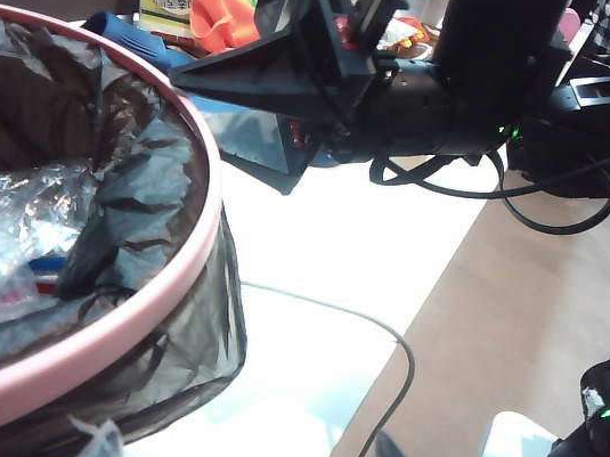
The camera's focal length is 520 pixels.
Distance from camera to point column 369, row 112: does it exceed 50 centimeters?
No.
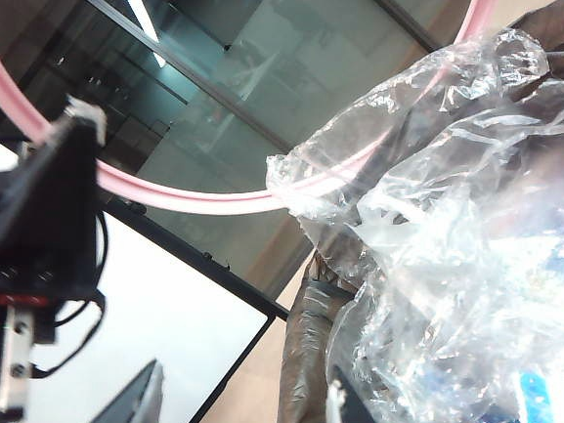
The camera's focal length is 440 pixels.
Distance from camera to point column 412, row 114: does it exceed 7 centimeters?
Yes.
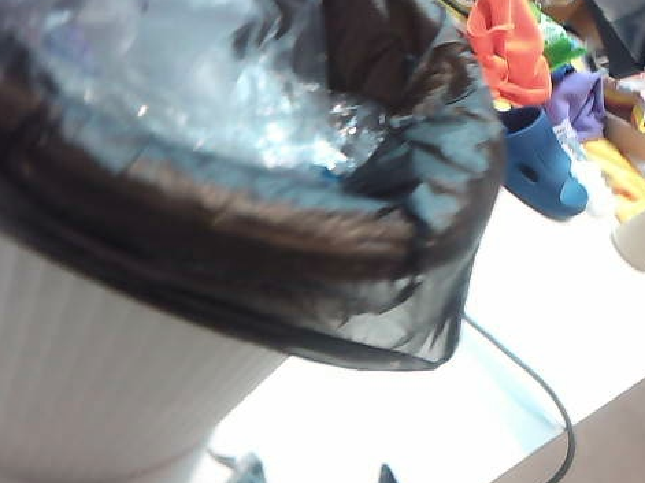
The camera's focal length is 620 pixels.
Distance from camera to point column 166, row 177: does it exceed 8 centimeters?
Yes.
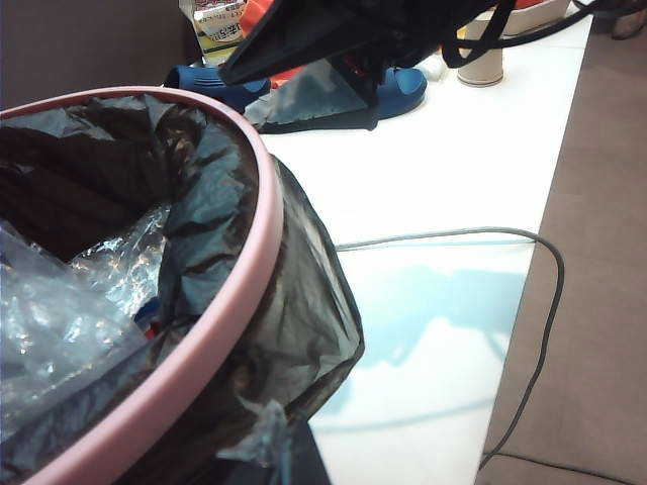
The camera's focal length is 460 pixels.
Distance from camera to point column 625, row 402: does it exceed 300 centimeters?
No.
